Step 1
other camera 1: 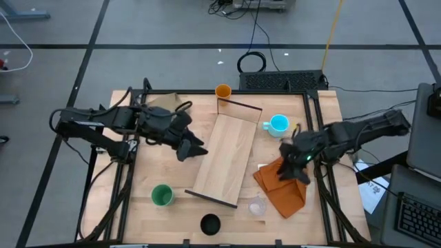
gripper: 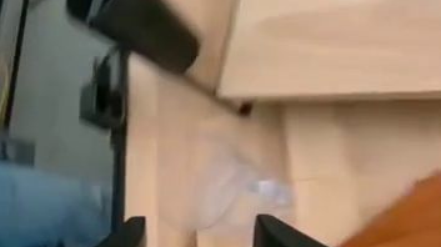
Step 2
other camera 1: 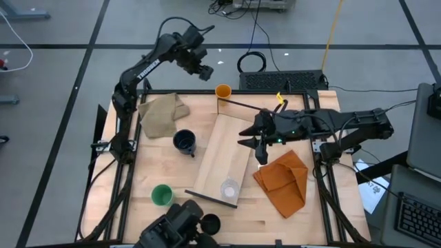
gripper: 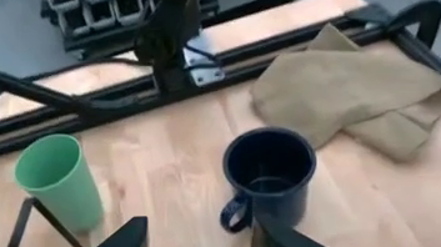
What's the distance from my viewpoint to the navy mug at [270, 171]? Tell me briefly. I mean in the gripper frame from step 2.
The navy mug at [270, 171] lies at roughly 526 millimeters from the camera.
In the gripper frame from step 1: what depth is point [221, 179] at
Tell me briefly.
Along the camera's viewing axis, point [221, 179] is 372 millimeters out.
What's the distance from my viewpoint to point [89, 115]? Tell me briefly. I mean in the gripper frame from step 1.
The range from the camera to point [89, 115] is 425 millimeters.
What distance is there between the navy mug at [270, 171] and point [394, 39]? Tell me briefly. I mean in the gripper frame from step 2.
The straight-line distance between the navy mug at [270, 171] and point [394, 39] is 343 millimeters.
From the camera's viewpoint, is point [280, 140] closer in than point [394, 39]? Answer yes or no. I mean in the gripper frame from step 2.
Yes
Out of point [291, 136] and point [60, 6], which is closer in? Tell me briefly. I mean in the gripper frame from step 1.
Between point [291, 136] and point [60, 6], the lens is nearest to point [291, 136].
